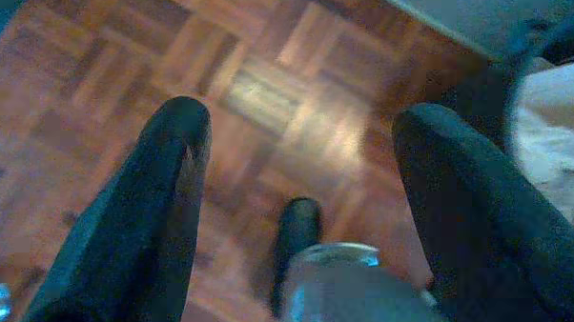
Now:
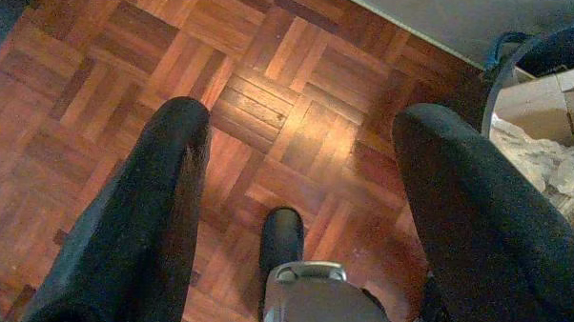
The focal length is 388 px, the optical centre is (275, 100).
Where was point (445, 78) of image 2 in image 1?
[458, 68]
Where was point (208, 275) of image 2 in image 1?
[219, 259]
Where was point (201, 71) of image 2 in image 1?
[214, 55]
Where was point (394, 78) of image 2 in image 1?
[407, 66]
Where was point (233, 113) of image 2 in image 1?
[246, 98]
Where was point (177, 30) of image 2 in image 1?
[190, 13]
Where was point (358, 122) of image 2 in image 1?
[370, 109]
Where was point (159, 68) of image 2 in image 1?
[171, 50]
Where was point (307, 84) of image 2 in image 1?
[320, 70]
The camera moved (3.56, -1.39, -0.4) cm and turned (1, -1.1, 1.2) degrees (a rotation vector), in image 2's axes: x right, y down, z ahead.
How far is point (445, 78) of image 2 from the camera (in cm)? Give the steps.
In image 1: (458, 68)
Lens distortion: small
With the camera's turn undone = (458, 68) rotated by (-1, 1.1, -1.2) degrees = (466, 71)
Disparity in x = 466 - 445 = 21 px
Pixels from centre = 466 - 275 = 191 px
Depth = (focal length * move right - pixels from centre * move ahead) / disparity = (388 * 3.56 - 191 * (-0.4)) / 21 = (1381.28 - (-76.4)) / 21 = 1457.68 / 21 = 69.4 cm
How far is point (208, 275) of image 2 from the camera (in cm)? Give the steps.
In image 1: (219, 259)
Lens distortion: small
With the camera's turn undone = (219, 259) rotated by (-1, 1.1, -1.2) degrees = (230, 268)
Disparity in x = 230 - 208 = 22 px
Pixels from centre = 230 - 275 = -45 px
Depth = (focal length * move right - pixels from centre * move ahead) / disparity = (388 * 3.56 - (-45) * (-0.4)) / 22 = (1381.28 - 18) / 22 = 1363.28 / 22 = 62.0 cm
